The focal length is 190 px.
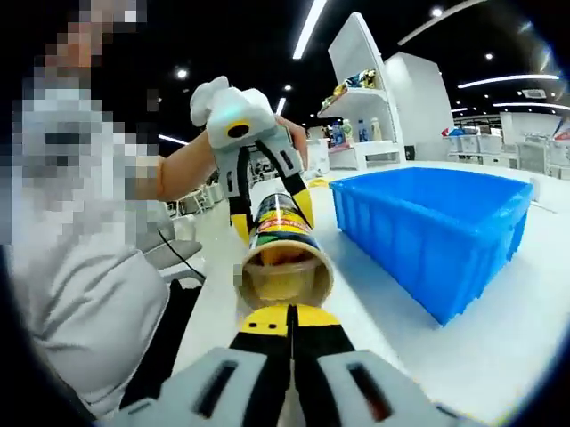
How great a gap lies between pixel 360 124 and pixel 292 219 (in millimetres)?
1453

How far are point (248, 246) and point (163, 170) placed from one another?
0.781ft

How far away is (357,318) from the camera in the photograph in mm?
116

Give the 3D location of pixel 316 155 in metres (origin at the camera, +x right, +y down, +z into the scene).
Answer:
(0.139, -0.372, 1.145)

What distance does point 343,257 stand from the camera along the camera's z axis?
0.205 metres

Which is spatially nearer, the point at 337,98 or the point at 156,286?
the point at 156,286

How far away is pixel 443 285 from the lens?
8.1 centimetres

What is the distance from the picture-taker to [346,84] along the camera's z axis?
1.002 m

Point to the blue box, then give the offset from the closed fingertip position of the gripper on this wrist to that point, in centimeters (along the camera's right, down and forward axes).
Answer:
(436, 231), offset (6.9, -4.5, -4.4)

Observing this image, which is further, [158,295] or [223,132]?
[158,295]

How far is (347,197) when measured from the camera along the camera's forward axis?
8.40 inches

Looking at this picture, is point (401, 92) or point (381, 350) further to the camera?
point (401, 92)

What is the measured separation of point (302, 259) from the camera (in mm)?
126

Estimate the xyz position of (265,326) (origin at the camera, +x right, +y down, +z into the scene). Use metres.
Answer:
(-0.014, 0.053, 0.076)

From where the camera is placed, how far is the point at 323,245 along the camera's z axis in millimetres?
244

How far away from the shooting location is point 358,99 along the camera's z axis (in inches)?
41.74

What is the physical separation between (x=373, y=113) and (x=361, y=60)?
0.491m
